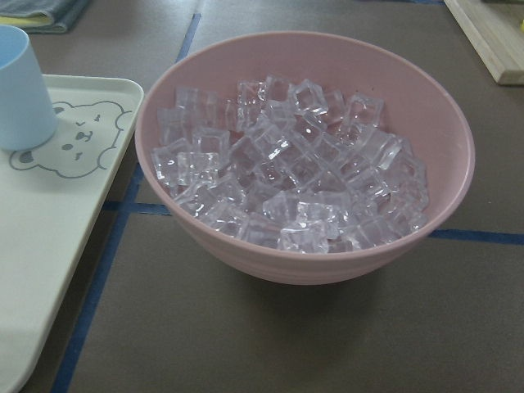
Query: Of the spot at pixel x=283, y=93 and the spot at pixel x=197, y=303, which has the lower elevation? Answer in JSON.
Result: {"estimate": "spot at pixel x=197, y=303"}
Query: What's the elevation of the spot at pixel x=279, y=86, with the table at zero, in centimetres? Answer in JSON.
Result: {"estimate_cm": 6.3}
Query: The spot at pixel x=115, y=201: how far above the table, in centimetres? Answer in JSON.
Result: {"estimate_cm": 0.0}
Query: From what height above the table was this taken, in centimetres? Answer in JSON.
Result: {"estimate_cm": 24.9}
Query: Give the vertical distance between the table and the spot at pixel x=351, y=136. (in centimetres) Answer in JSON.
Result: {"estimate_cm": 5.1}
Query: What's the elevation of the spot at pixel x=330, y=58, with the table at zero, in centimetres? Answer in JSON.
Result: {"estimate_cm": 8.2}
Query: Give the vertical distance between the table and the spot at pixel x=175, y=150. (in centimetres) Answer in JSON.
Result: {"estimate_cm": 7.8}
